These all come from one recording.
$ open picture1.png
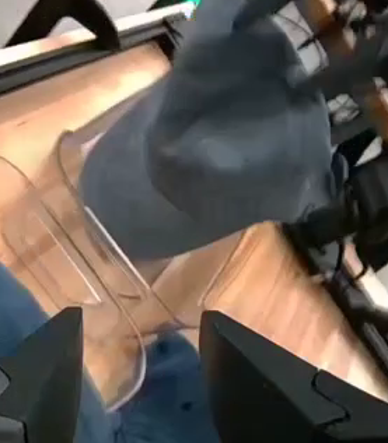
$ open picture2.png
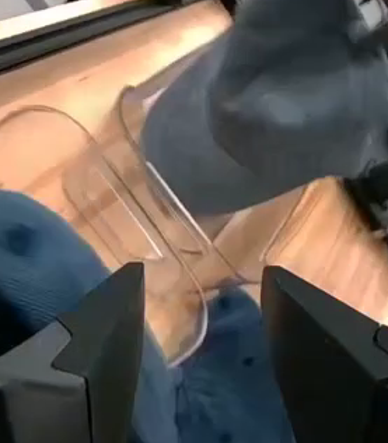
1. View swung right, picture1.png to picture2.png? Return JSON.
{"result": "no"}
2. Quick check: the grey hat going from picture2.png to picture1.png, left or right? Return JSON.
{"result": "left"}
